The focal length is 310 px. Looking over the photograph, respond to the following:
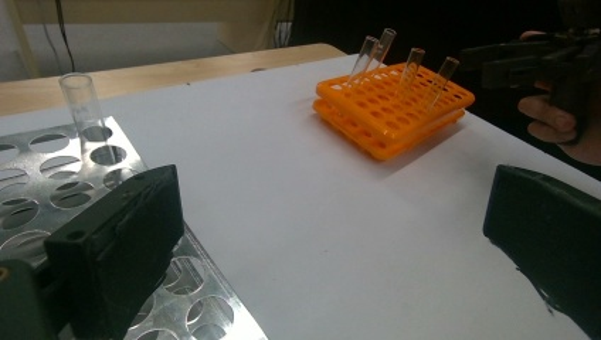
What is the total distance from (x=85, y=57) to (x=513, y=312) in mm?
2030

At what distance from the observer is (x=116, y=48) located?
1.765 meters

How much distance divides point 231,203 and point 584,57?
0.333 meters

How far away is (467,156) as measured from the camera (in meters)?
0.419

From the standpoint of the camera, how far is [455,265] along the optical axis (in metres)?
0.271

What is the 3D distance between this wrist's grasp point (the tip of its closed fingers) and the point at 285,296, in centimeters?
13.4

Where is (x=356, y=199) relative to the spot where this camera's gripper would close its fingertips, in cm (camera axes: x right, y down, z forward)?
(4.7, 2.3, 19.4)

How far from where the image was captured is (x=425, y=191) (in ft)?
1.116

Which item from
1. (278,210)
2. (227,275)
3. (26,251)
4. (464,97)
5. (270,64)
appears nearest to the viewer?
(26,251)

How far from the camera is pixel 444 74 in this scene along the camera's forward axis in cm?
35.7

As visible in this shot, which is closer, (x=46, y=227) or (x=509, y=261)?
(x=46, y=227)

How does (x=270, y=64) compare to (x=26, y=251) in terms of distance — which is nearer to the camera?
(x=26, y=251)

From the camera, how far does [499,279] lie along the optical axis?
0.885ft

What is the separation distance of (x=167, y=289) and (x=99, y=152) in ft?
0.324

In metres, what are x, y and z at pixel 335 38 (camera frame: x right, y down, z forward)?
(0.165, -0.593, 1.393)

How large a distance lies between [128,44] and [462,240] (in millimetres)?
2099

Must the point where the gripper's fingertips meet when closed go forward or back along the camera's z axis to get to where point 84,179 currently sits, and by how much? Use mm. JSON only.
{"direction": "forward", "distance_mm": 50}

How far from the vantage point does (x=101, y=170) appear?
0.170 meters

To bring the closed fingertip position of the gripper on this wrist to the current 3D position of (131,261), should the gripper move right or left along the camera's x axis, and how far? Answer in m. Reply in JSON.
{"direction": "left", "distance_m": 0.047}

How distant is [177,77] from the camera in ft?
1.452

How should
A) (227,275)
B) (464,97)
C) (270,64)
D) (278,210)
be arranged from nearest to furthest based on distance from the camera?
(227,275) < (278,210) < (464,97) < (270,64)

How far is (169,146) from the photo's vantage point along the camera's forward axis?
0.991 ft

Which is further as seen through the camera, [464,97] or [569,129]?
[464,97]

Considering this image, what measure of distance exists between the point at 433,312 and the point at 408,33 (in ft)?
3.615

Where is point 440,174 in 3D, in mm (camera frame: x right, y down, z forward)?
(171, 7, 372)

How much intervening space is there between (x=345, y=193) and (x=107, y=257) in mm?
264

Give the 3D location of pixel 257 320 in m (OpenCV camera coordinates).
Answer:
(-0.027, 0.099, 0.199)
